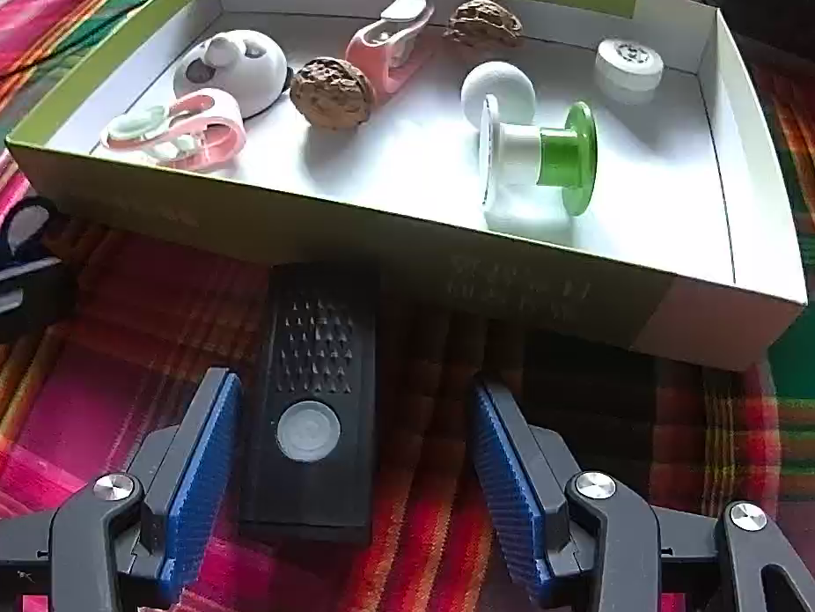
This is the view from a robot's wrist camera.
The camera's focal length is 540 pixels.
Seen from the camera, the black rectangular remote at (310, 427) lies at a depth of 104 millimeters.
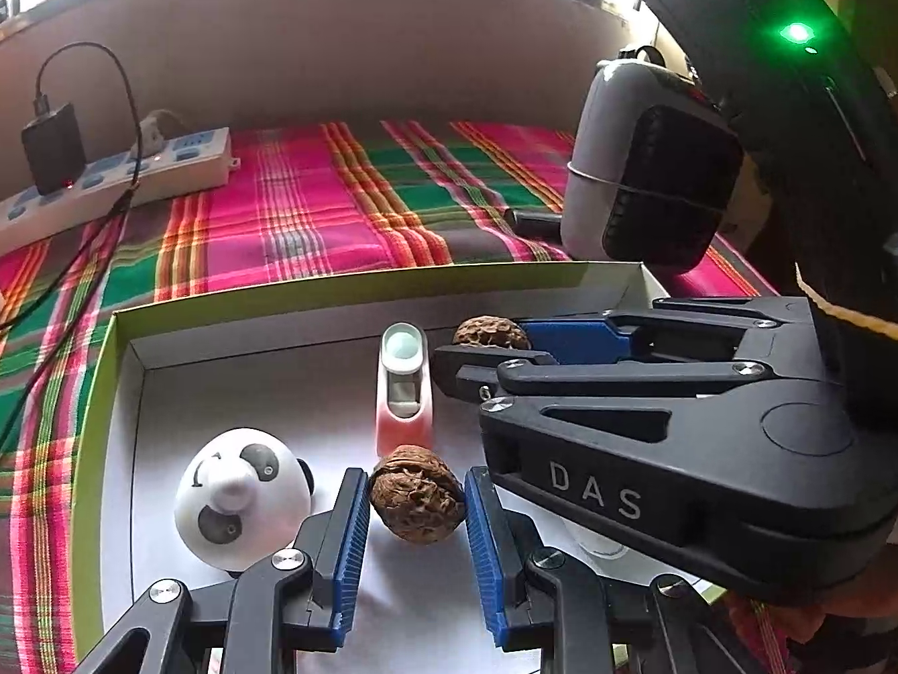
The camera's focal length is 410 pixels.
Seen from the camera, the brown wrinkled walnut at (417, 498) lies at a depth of 106 millimeters.
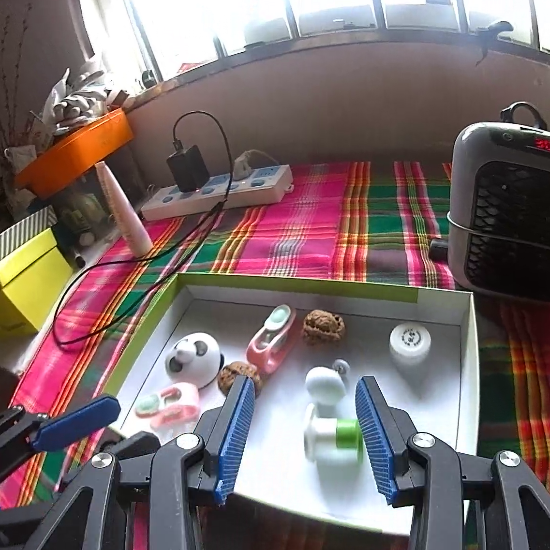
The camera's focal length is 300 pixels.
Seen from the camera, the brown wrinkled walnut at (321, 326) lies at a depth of 190 millimeters.
